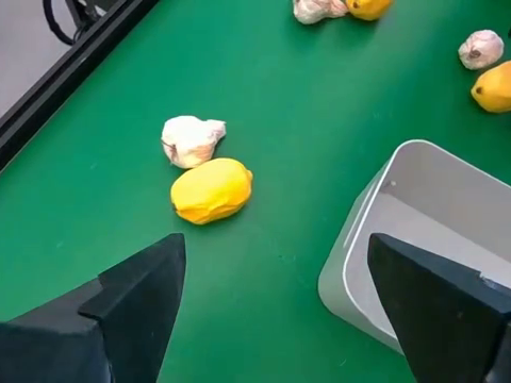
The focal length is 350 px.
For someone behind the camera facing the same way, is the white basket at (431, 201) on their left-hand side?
no

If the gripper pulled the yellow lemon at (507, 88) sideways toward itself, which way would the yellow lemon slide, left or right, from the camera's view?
left

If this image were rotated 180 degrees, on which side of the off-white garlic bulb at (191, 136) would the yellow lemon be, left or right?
left

